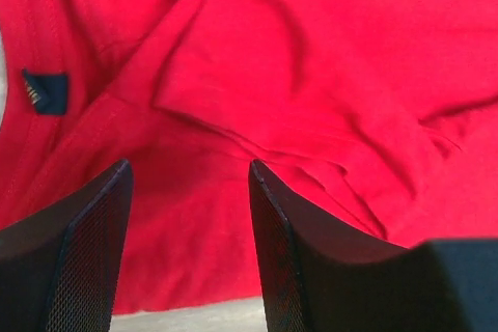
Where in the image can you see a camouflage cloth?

camouflage cloth not found

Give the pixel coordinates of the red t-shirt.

(306, 31)

